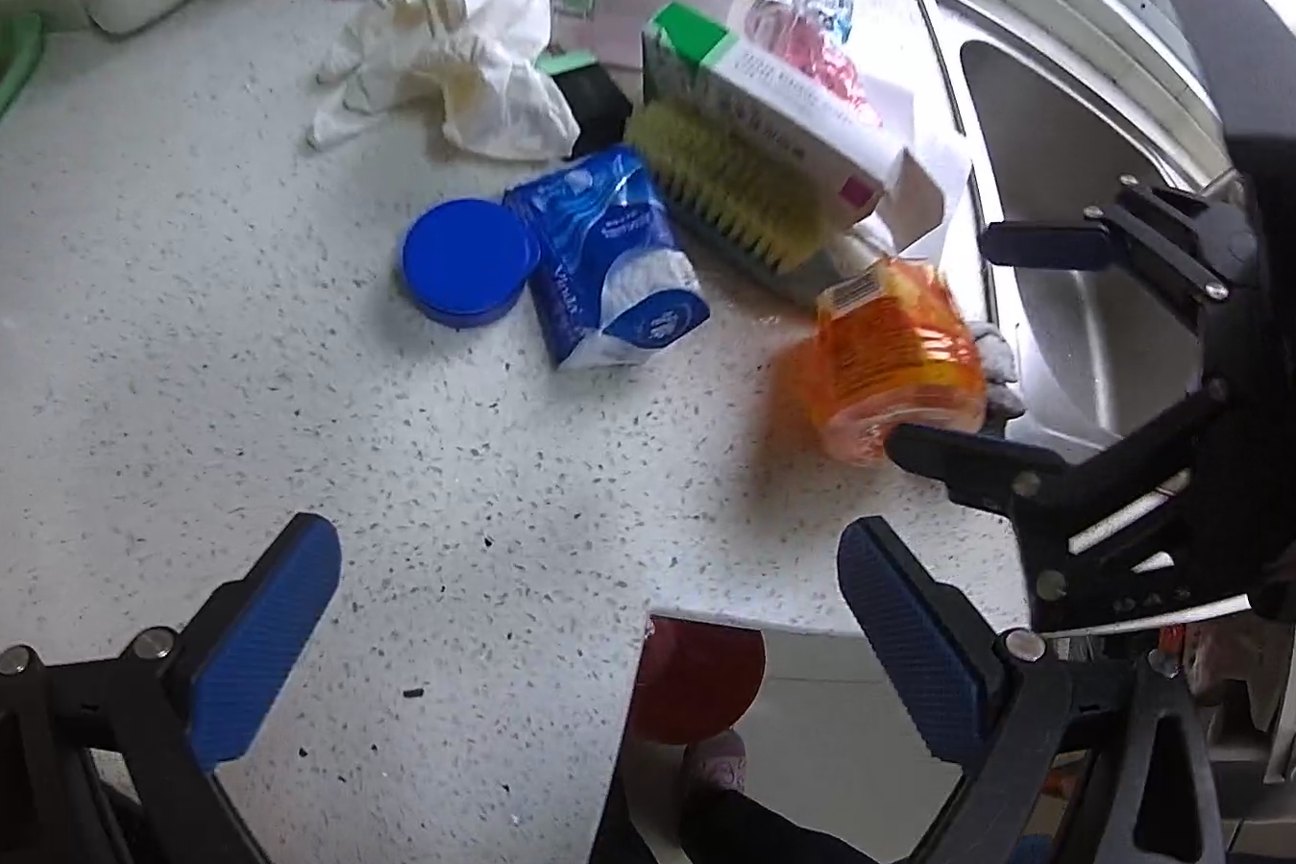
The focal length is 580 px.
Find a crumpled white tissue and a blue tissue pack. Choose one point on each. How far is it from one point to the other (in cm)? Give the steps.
Crumpled white tissue: pixel (461, 76), depth ≈ 18.2 cm
Blue tissue pack: pixel (605, 268), depth ≈ 18.9 cm
Difference in the image plane ≈ 8.4 cm
Depth difference = 18.9 − 18.2 = 0.7 cm
Distance = √(difference in the image plane² + depth difference²) = √(8.4² + 0.7²) = 8.4 cm
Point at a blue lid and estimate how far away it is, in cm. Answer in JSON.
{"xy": [466, 263], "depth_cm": 18.8}
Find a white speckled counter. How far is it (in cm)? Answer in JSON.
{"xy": [144, 374], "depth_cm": 16.5}
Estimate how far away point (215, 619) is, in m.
0.07
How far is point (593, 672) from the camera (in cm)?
15.7
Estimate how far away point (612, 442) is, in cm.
18.3
